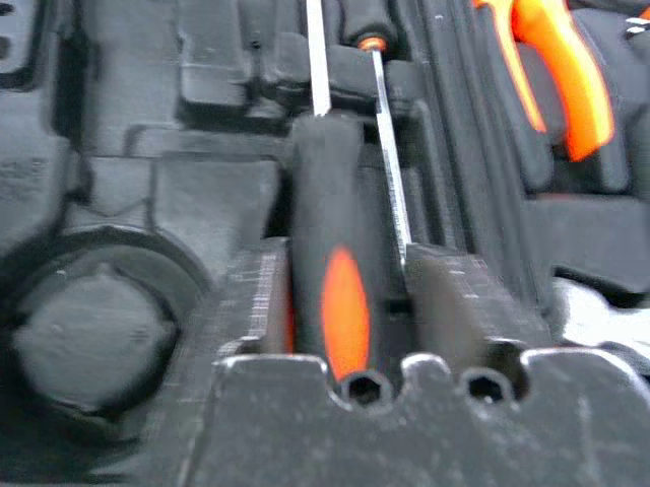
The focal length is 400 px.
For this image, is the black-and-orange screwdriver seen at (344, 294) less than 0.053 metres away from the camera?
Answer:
no
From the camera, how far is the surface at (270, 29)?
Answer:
0.139 metres
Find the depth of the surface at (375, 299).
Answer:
0.109 metres
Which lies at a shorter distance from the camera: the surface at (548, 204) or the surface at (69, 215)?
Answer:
the surface at (69, 215)
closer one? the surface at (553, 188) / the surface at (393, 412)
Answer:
the surface at (393, 412)
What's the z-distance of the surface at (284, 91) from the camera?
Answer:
0.127 metres
